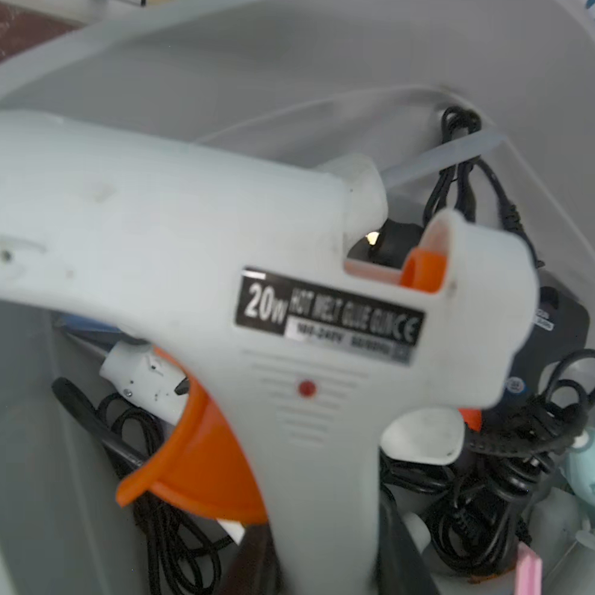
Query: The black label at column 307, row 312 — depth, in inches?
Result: about 2.5 in
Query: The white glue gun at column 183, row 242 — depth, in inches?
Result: about 2.4 in
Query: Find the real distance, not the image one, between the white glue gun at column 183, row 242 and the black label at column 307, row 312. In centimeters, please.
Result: about 2.1 cm
